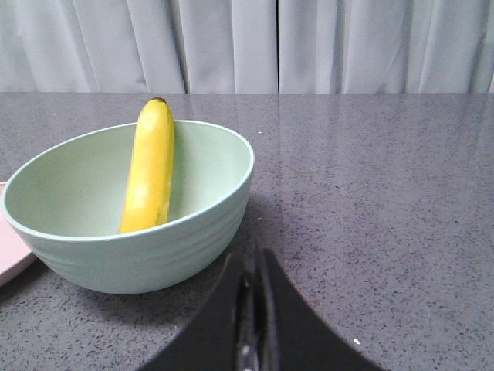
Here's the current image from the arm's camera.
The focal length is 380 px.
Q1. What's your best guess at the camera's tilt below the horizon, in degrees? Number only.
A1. 31

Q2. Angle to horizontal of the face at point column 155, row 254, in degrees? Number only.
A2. 77

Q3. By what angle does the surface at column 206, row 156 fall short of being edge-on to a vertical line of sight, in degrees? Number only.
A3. 13

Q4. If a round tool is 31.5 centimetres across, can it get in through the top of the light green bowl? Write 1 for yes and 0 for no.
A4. 0

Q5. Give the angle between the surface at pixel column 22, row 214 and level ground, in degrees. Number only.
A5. 71

